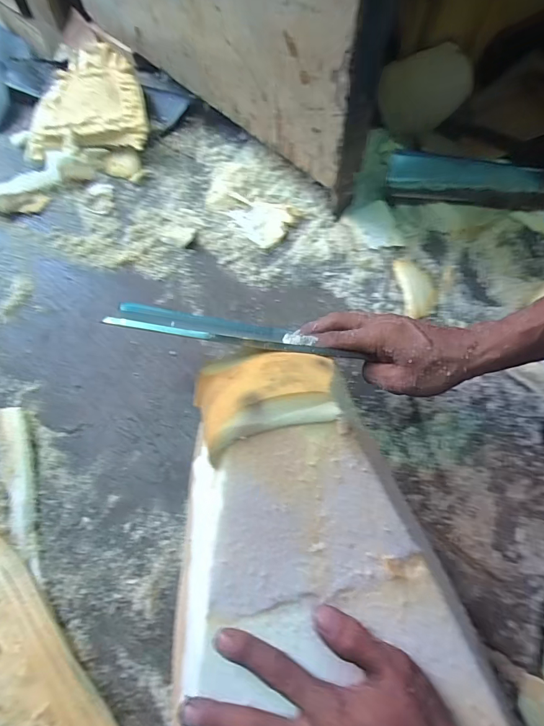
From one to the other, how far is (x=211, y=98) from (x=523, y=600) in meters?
0.739

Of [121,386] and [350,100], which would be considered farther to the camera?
[121,386]

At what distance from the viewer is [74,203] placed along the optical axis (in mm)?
578

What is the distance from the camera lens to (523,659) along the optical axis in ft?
1.289

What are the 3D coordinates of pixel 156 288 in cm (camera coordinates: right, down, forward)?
(-15.7, -10.1, 53.2)

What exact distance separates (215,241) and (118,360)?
214 millimetres

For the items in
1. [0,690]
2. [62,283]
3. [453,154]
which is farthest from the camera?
[453,154]

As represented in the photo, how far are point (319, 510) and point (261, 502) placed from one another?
43 millimetres

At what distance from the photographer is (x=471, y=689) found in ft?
0.941

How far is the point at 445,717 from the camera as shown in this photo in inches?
10.44

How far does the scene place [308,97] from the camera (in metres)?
0.440

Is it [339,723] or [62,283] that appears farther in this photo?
[62,283]

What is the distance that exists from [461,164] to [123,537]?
2.170ft

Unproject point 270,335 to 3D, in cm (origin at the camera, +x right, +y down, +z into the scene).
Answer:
(-0.2, -3.0, 42.1)

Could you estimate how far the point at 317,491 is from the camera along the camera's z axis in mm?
294

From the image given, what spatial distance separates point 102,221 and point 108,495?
1.249 feet

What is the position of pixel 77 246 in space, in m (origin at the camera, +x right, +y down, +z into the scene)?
(-0.276, -0.166, 0.554)

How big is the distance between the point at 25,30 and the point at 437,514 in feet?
3.849

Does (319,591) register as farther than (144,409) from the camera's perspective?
No

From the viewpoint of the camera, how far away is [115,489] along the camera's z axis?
0.442 metres

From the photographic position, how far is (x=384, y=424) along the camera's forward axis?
473 millimetres

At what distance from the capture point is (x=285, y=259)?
0.551m

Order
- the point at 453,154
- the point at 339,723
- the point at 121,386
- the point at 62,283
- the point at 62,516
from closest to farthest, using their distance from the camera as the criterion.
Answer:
the point at 339,723, the point at 62,516, the point at 121,386, the point at 62,283, the point at 453,154
